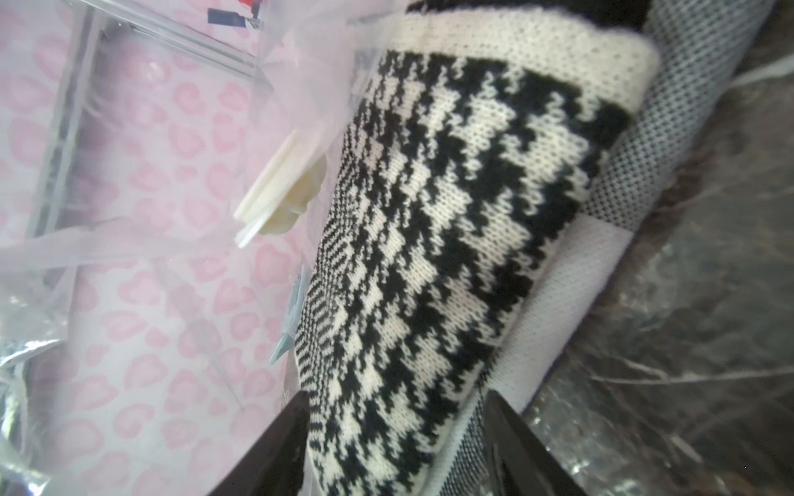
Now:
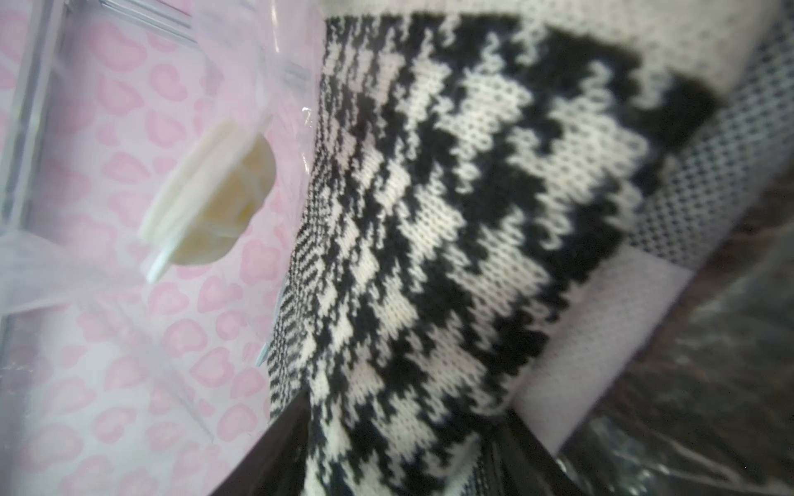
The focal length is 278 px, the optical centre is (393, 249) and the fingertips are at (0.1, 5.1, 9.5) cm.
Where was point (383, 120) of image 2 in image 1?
[407, 130]
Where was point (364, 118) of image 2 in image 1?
[391, 129]
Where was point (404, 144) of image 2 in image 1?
[425, 147]
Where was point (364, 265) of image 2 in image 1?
[391, 242]
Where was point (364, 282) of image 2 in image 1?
[392, 255]
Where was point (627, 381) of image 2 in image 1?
[594, 321]
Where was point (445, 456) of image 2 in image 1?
[458, 382]
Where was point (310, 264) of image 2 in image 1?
[339, 251]
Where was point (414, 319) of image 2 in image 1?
[434, 275]
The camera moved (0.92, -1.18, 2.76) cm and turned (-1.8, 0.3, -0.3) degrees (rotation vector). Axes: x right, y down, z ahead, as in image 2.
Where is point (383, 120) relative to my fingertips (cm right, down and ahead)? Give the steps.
In image 1: (407, 130)
Lens distortion: small
With the camera's turn undone = (407, 130) rotated by (1.8, -0.3, 0.3) degrees = (406, 120)
Disparity in x = 406 - 383 = 23 px
Pixels from centre = 406 - 393 = 13 px
Depth = (focal length · move right - pixels from centre · move ahead) / disparity = (278 · 0.92 - 13 · 2.76) / 23 = (255.76 - 35.88) / 23 = 219.88 / 23 = 9.6 cm
Right of the camera ≈ -0.4 cm
Down from the camera ≈ -4.1 cm
Offset = (right, down, depth) - fingertips = (-0.4, -4.1, 9.6) - (0.1, 5.1, 9.5) = (-0.5, -9.2, 0.1) cm
Is that point where the fingertips would close? no
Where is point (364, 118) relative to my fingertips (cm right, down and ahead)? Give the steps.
In image 1: (391, 129)
Lens distortion: small
With the camera's turn undone = (391, 129) rotated by (1.8, -0.3, 0.3) degrees = (390, 118)
Disparity in x = 390 - 364 = 26 px
Pixels from centre = 390 - 393 = -3 px
Depth = (focal length · move right - pixels from centre · move ahead) / disparity = (278 · 0.92 - (-3) · 2.76) / 26 = (255.76 - (-8.28)) / 26 = 264.04 / 26 = 10.2 cm
Right of the camera ≈ -1.1 cm
Down from the camera ≈ -4.5 cm
Offset = (right, down, depth) - fingertips = (-1.1, -4.5, 10.2) - (0.1, 5.1, 9.5) = (-1.2, -9.6, 0.7) cm
Is that point where the fingertips would close? no
